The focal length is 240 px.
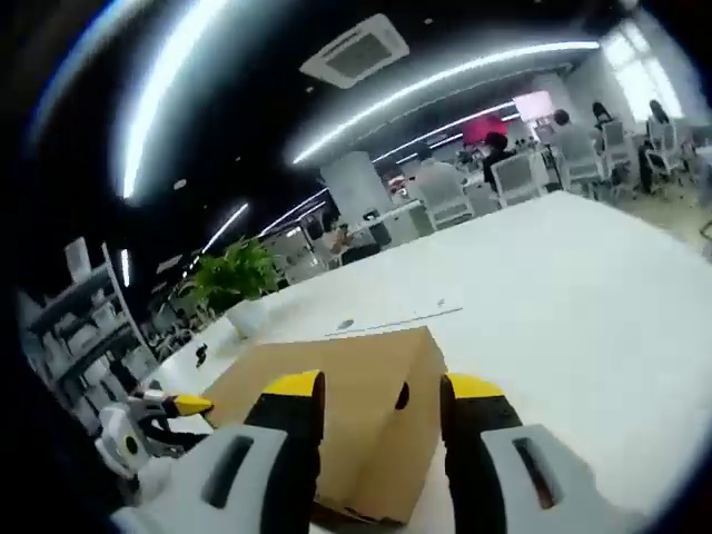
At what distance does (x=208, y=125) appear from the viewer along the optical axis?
1414mm

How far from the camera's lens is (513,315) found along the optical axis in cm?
18.0

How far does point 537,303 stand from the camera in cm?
17.1

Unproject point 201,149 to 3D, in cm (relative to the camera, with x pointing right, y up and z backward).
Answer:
(-172.3, 120.5, -160.3)

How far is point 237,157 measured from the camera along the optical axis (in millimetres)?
2172

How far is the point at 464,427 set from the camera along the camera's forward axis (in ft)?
0.20

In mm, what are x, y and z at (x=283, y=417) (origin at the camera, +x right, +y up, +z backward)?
(-33, -52, -66)

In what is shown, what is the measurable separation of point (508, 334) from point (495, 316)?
3.0 cm

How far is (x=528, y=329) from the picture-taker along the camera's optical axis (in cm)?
15.5

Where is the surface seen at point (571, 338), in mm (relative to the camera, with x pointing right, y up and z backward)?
(143, -50, -120)

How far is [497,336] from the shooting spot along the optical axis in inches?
6.81

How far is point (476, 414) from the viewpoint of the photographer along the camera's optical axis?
65mm

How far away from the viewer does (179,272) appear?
232.8cm
